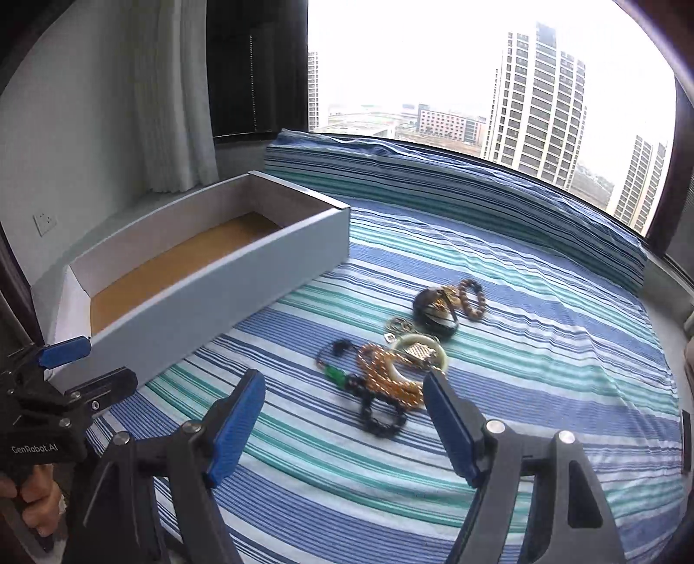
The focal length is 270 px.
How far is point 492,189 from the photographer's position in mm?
528

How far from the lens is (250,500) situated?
0.19 m

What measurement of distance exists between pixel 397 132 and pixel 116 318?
85.1 cm

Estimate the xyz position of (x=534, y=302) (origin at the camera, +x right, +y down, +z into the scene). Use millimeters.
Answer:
(339, 5, 387)

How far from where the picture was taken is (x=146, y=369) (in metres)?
0.26

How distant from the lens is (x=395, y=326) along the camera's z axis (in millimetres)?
350

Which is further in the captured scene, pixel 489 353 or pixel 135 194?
pixel 135 194

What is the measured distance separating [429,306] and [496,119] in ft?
2.08

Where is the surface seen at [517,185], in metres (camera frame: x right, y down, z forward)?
(0.428, -0.280, 0.510)

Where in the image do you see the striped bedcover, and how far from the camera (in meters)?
(542, 347), 0.316 meters

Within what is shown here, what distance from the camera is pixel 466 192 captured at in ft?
1.83

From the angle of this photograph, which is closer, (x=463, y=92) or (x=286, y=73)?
(x=463, y=92)

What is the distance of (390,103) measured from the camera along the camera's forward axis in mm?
633

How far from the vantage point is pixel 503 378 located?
0.29 meters

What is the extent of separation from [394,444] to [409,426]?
0.03 meters

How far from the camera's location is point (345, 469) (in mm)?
220

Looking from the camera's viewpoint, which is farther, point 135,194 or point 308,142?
point 135,194
